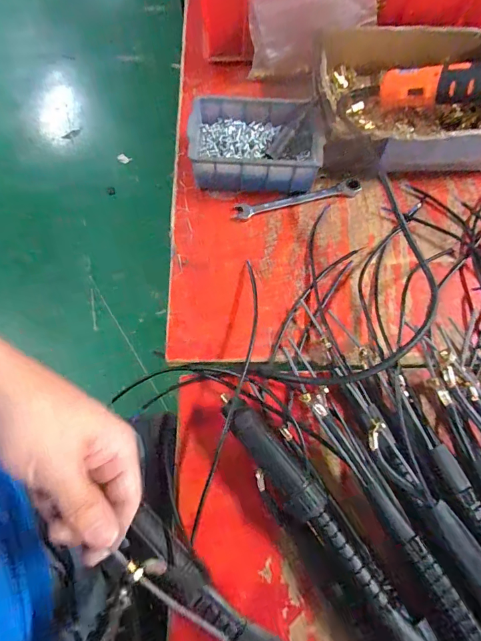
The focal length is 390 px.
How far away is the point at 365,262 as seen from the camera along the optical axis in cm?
42.4

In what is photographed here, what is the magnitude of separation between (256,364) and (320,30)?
426 millimetres

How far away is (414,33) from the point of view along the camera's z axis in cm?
48.8

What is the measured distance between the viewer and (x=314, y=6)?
0.47 m

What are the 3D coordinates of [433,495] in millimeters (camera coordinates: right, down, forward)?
(152, 138, 307)

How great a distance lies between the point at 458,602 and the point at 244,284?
1.030 ft

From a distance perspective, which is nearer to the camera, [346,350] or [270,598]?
[270,598]

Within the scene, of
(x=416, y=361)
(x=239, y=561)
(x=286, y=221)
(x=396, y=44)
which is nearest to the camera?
(x=239, y=561)

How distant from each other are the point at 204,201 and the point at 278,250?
4.09 inches

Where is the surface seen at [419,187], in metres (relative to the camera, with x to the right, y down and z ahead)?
(0.215, -0.159, 0.467)

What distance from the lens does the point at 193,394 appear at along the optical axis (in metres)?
0.38

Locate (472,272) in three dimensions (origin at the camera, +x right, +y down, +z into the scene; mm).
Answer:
(249, -52, 418)

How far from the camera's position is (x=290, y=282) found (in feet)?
1.37

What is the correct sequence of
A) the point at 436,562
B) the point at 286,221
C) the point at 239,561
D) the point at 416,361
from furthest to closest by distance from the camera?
the point at 286,221 → the point at 416,361 → the point at 239,561 → the point at 436,562

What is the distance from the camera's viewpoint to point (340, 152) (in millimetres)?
439

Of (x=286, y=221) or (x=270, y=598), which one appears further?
(x=286, y=221)

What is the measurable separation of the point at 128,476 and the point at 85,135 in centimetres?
155.7

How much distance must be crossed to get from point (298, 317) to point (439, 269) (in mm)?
167

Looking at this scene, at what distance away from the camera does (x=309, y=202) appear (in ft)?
1.49

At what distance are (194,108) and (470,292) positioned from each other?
0.36m

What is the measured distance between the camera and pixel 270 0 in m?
0.46

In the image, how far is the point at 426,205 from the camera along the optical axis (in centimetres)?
45.4

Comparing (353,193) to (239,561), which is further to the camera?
(353,193)
